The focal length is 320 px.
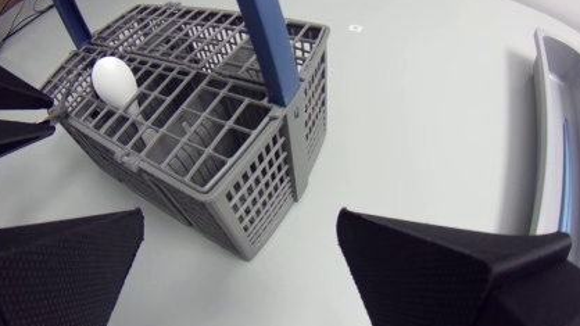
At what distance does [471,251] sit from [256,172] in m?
0.131

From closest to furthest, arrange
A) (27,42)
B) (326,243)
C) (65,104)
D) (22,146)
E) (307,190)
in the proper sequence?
(22,146) → (65,104) → (326,243) → (307,190) → (27,42)

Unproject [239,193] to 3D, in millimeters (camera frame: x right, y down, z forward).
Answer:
(-27, 17, 167)

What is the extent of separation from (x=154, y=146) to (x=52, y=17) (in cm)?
85.4

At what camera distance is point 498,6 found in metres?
0.421

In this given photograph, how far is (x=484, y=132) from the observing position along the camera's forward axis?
285 millimetres

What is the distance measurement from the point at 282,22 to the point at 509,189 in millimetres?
258

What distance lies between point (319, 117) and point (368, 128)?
0.074 meters

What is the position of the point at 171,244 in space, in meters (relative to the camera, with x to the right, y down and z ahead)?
(-0.100, 0.073, 0.253)

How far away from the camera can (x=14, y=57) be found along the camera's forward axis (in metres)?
0.536

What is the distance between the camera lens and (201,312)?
219 mm

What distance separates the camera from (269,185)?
0.657 ft

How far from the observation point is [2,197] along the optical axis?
294mm

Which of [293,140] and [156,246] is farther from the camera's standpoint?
[156,246]

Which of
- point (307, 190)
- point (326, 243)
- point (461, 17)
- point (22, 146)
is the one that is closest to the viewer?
point (22, 146)

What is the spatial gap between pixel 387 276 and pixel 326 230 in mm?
167

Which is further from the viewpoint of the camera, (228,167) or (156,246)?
(156,246)

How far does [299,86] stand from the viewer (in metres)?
0.172

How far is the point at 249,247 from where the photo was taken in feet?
0.720

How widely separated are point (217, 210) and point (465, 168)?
23.2cm

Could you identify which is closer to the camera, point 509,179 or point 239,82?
point 239,82

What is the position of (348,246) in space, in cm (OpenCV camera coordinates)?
(2.2, 3.0, 10.9)

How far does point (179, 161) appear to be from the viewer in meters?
0.160
